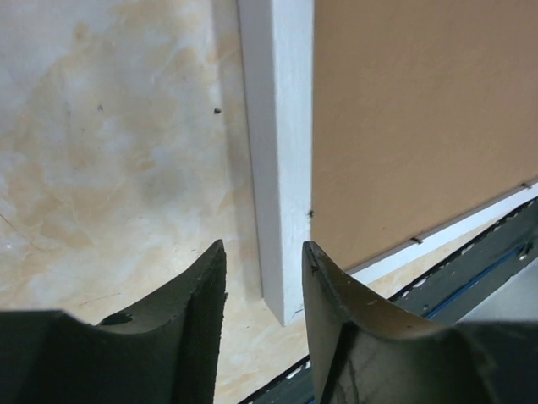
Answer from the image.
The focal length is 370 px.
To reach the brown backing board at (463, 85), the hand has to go right.
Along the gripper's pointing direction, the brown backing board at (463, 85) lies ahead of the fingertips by 0.111 m.
